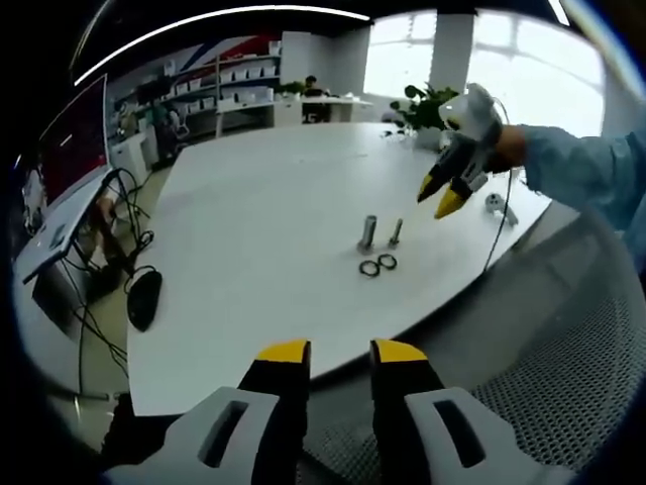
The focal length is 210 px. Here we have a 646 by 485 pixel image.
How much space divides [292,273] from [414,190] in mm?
427

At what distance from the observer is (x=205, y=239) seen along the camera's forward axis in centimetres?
36.6

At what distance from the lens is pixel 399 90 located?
293.5 centimetres

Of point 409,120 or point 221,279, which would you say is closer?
point 221,279

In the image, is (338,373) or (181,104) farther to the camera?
(181,104)

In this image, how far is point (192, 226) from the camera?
0.392m

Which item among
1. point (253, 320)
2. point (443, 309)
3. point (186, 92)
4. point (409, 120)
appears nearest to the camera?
point (253, 320)

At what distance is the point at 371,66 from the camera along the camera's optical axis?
3157mm

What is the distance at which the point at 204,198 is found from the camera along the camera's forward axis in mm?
476

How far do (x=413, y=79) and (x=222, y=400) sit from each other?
13.191 feet

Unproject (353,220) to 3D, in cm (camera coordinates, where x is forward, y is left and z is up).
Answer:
(43.6, -3.6, 5.1)

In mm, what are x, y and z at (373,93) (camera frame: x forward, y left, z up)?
(3421, -749, 3030)

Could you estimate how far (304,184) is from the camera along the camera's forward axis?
1.765ft

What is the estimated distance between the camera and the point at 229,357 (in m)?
0.220

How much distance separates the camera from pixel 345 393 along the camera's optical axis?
20.7cm

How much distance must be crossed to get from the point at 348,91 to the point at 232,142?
14.786ft

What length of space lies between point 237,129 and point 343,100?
107.01 inches

